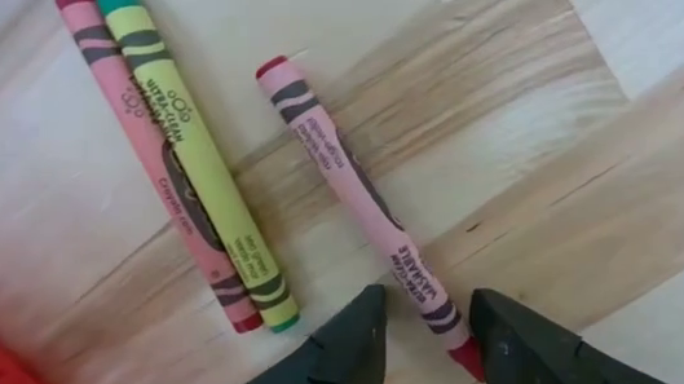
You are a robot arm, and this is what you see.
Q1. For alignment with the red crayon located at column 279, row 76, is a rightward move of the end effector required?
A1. No.

